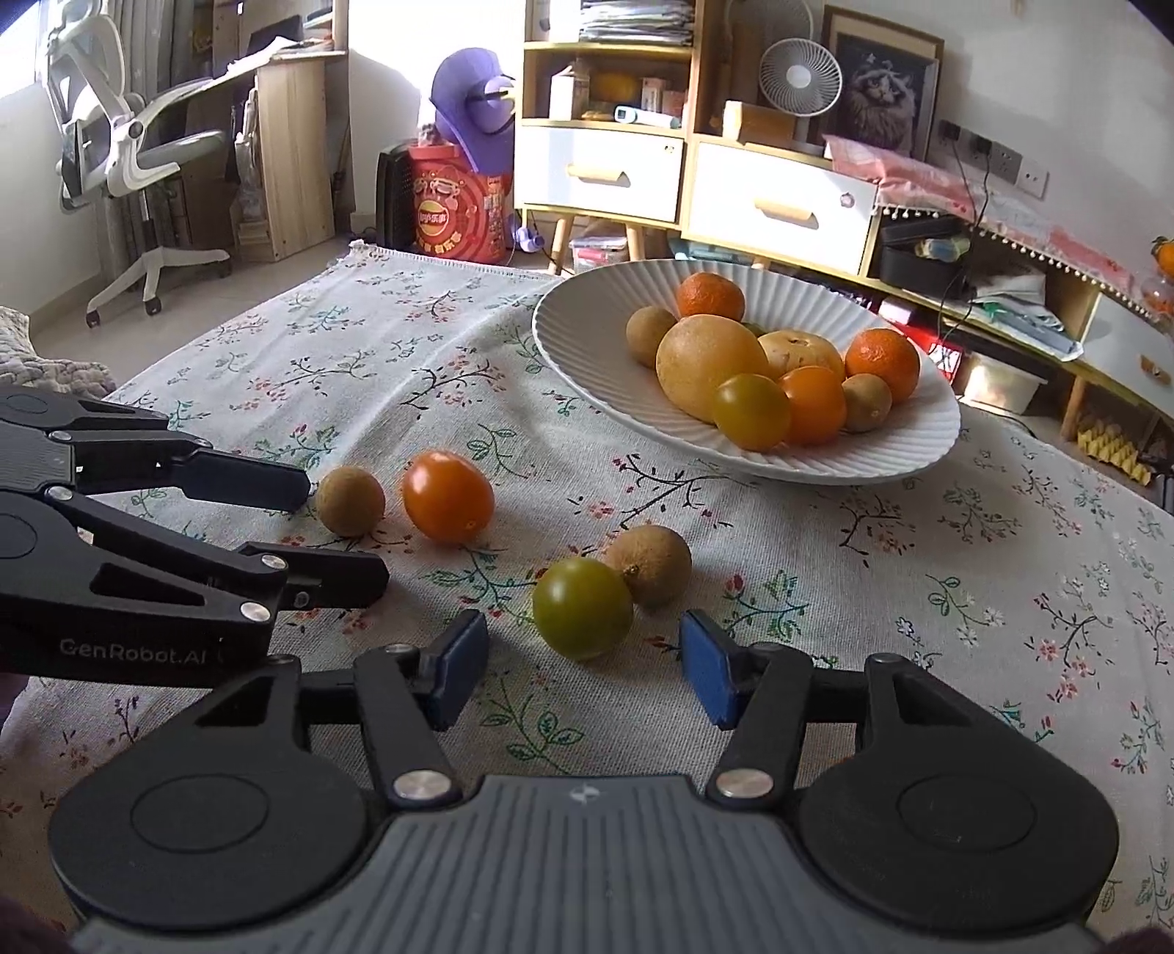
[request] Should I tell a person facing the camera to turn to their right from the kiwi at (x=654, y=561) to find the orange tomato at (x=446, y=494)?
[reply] yes
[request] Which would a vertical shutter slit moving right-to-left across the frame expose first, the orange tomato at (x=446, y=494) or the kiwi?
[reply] the kiwi
